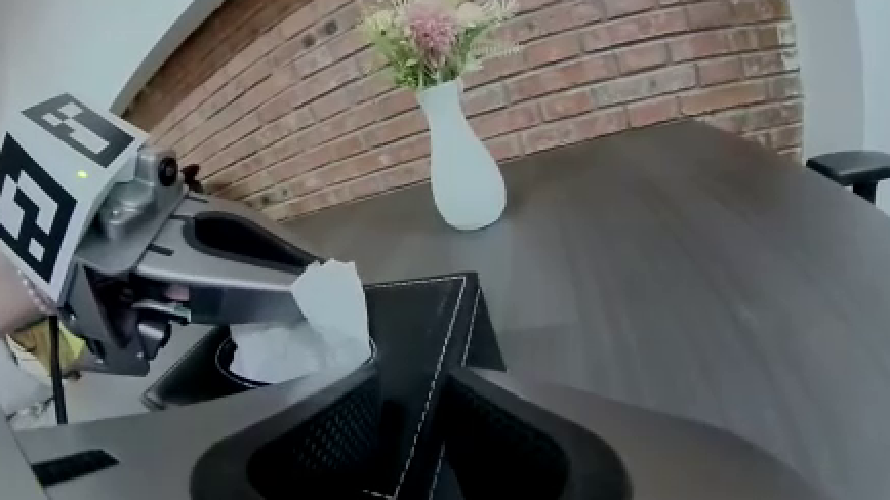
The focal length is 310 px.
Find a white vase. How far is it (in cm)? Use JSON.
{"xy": [468, 183], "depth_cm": 41.5}
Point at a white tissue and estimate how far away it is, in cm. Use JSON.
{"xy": [331, 339], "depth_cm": 14.6}
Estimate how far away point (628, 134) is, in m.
0.570
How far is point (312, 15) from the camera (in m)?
0.677
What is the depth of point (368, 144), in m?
0.786
